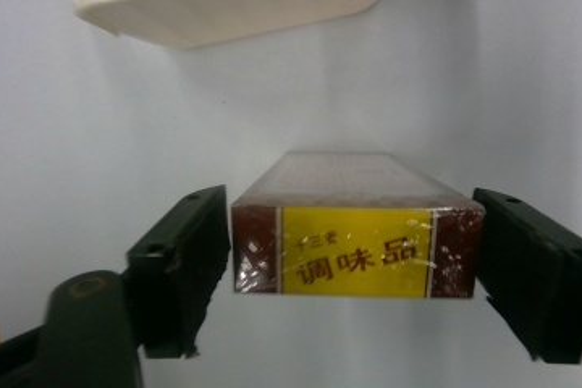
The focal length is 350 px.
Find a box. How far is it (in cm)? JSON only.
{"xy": [353, 228], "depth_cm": 8.2}
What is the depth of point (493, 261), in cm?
8.4
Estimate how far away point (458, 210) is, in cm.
7.7
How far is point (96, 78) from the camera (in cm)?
19.8
